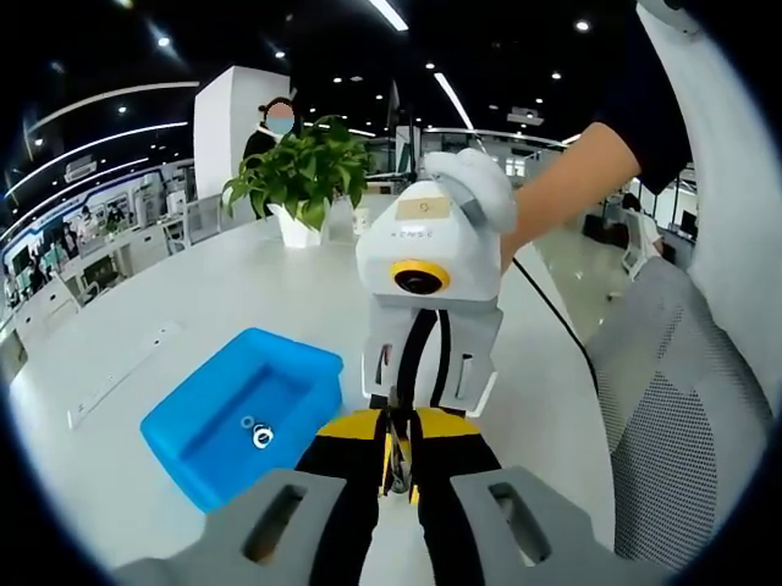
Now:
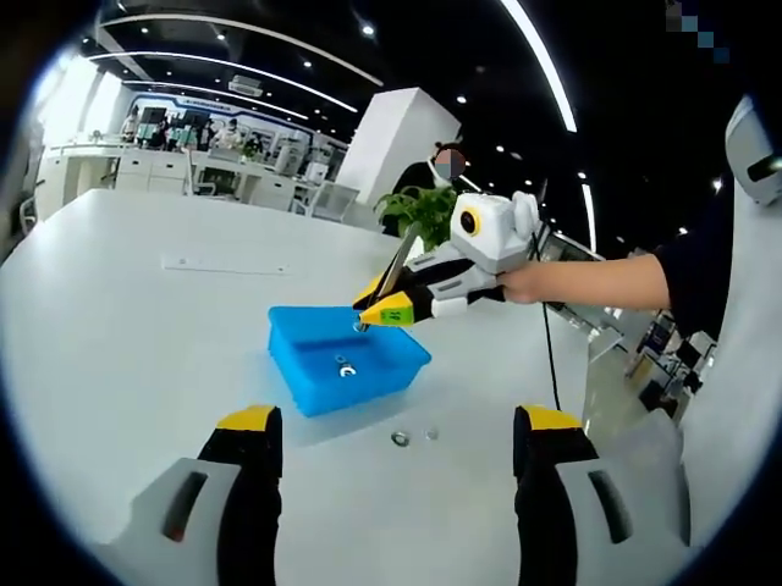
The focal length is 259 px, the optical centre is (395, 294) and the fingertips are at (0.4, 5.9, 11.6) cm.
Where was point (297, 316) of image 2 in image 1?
[176, 406]
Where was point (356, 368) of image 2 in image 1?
[268, 424]
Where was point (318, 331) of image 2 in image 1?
[206, 405]
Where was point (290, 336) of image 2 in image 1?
[176, 441]
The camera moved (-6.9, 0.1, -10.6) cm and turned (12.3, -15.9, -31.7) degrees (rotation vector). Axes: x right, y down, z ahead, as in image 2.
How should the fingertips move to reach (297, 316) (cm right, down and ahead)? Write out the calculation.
In image 1: (176, 406)
Lens distortion: too large to triangulate
Depth by eye ≈ 28.8 cm
Right of the camera ≈ -11.6 cm
Down from the camera ≈ 2.6 cm
From the fingertips = (right, down, depth) - fingertips = (-11.6, 2.6, 28.8) - (0.4, 5.9, 11.6) = (-12.0, -3.3, 17.2) cm
Would closing now pinch that exact spot? no
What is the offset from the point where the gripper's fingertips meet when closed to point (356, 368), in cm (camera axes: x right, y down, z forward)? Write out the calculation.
In image 1: (268, 424)
Lens distortion: too large to triangulate
Depth by eye ≈ 31.0 cm
Right of the camera ≈ -4.9 cm
Down from the camera ≈ 9.2 cm
From the fingertips = (right, down, depth) - fingertips = (-4.9, 9.2, 31.0) - (0.4, 5.9, 11.6) = (-5.3, 3.3, 19.4) cm
Would closing now pinch that exact spot? no
